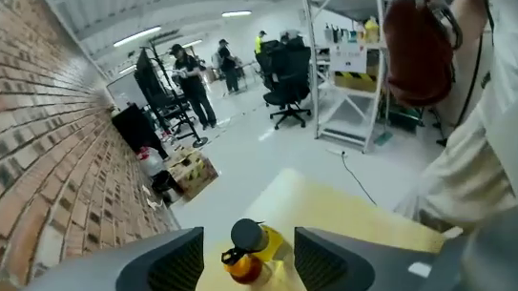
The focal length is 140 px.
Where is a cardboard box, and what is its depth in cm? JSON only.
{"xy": [191, 169], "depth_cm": 136.8}
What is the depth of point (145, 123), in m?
1.800
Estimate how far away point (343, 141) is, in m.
1.485
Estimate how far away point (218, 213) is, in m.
1.262
